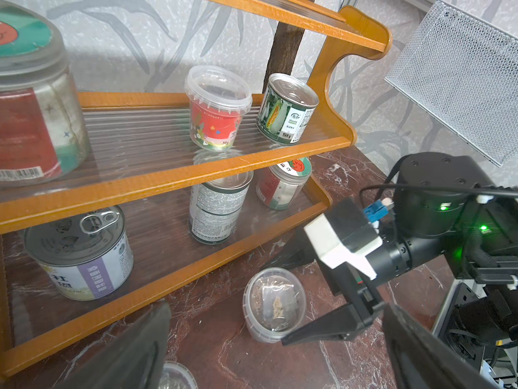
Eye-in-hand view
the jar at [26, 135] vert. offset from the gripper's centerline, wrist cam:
up: 55 millimetres
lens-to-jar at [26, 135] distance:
143 millimetres
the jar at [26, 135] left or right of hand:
left
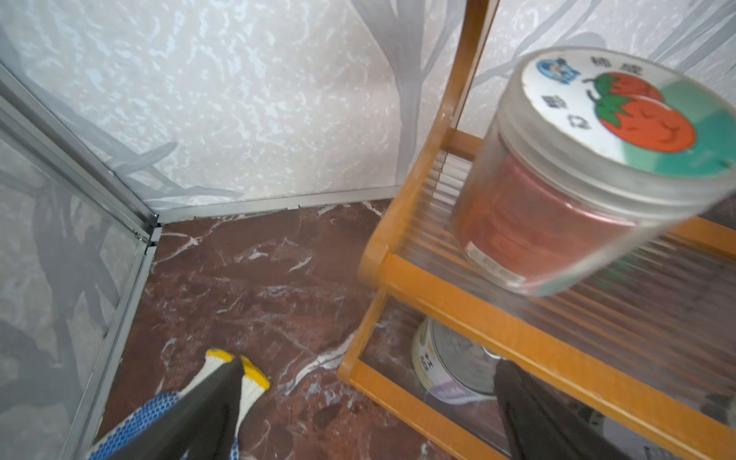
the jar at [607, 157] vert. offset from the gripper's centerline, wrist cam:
up: 71 millimetres
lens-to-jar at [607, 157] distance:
76 millimetres
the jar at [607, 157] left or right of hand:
right
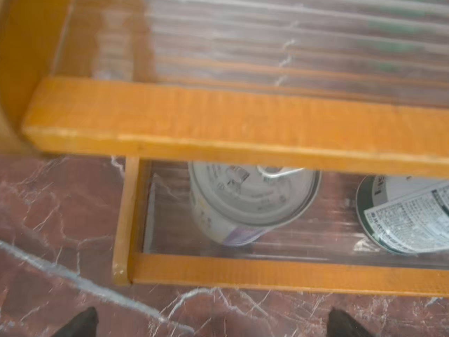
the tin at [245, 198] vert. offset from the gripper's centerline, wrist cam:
up: 27 millimetres
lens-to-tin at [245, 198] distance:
126 millimetres
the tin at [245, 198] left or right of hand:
right
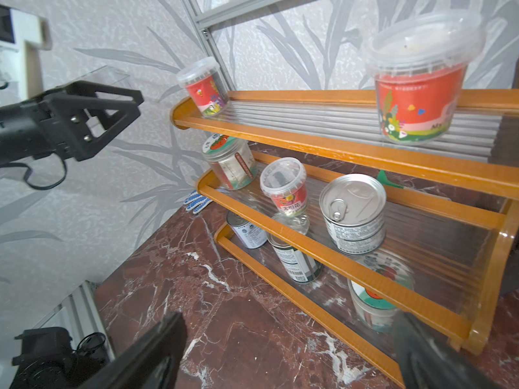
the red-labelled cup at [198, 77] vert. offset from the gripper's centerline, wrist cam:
up: 90 millimetres
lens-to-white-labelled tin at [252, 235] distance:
484 millimetres
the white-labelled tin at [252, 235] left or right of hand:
left
